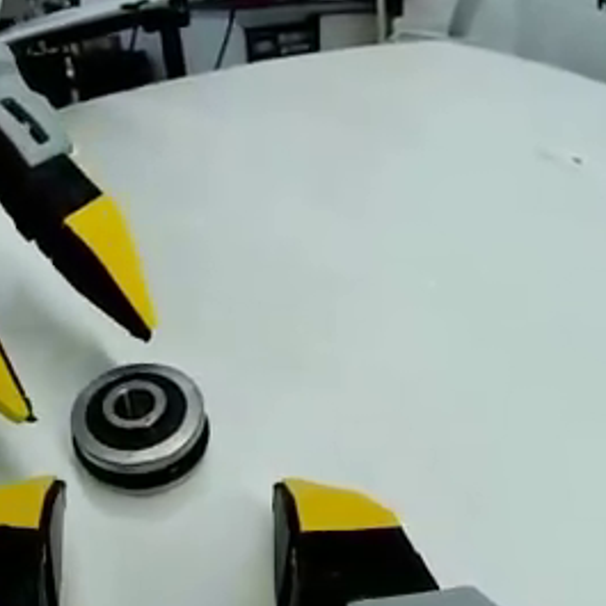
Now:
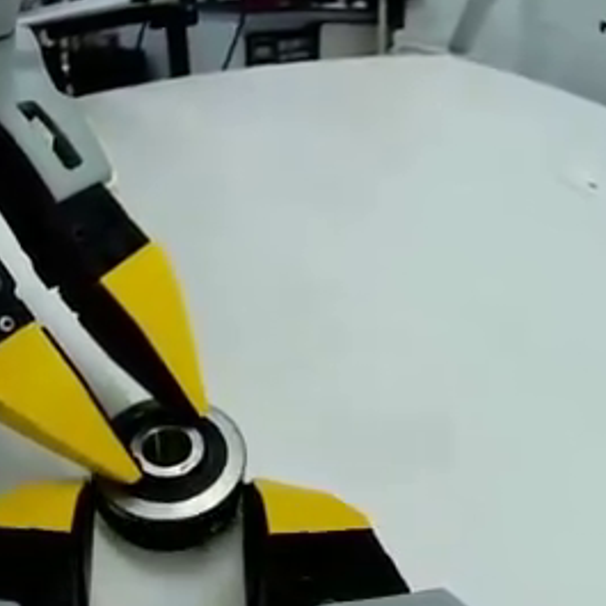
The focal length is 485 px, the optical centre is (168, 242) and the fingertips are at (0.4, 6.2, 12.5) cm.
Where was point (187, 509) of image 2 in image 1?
[148, 455]
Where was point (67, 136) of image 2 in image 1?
[38, 121]
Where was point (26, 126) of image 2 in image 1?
[7, 116]
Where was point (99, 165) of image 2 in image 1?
[62, 141]
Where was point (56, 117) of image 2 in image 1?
[29, 108]
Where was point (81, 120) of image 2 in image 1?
[49, 110]
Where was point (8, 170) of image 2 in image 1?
out of view
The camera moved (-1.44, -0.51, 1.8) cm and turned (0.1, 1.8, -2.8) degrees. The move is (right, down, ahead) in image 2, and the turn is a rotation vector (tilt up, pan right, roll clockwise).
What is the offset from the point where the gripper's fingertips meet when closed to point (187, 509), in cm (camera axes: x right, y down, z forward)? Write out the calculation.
Same point in image 1: (148, 455)
Lens distortion: significant, but it mostly cancels in the depth
With the camera's turn undone = (148, 455) rotated by (-0.1, -1.8, 2.8) degrees = (122, 455)
Disparity in x = 122 - 187 = -65 px
Pixels from centre = 122 - 168 = -46 px
Depth = (focal length * move right - pixels from centre * move ahead) / disparity = (485 * (-1.44) - (-46) * 1.8) / (-65) = (-698.4 - (-82.8)) / (-65) = -615.6 / (-65) = 9.5 cm
Right of the camera ≈ 0.4 cm
Down from the camera ≈ 5.8 cm
Offset = (right, down, depth) - fingertips = (0.4, 5.8, 9.5) - (0.4, 6.2, 12.5) = (0.0, -0.4, -3.0) cm
Is that point where the fingertips would close? maybe
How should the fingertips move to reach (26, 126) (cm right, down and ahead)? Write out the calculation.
Same point in image 1: (7, 116)
Lens distortion: too large to triangulate
Depth by eye ≈ 13.1 cm
Right of the camera ≈ -4.0 cm
Down from the camera ≈ -3.3 cm
Offset = (right, down, depth) - fingertips = (-4.0, -3.3, 13.1) - (0.4, 6.2, 12.5) = (-4.4, -9.5, 0.6) cm
Is that point where the fingertips would close? no
